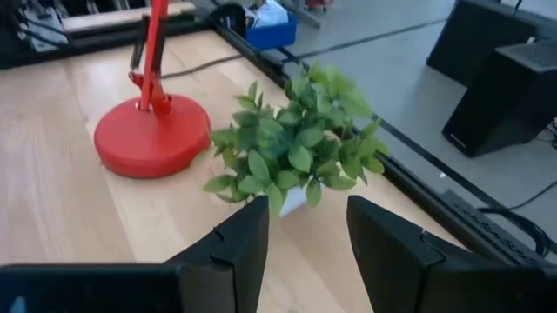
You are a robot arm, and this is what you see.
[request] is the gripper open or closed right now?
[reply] the gripper is open, with a gap between its fingers.
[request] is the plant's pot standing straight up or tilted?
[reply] it's tilted
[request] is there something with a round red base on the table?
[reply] yes, there is
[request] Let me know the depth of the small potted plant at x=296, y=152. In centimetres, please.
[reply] Approximately 20.8 cm.
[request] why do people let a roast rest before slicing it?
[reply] resting helps the meat hold on to its juices so it stays moist when you cut it.
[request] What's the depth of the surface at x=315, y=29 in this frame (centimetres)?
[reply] Approximately 267.1 cm.
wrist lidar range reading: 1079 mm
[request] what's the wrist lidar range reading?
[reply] 1079 mm
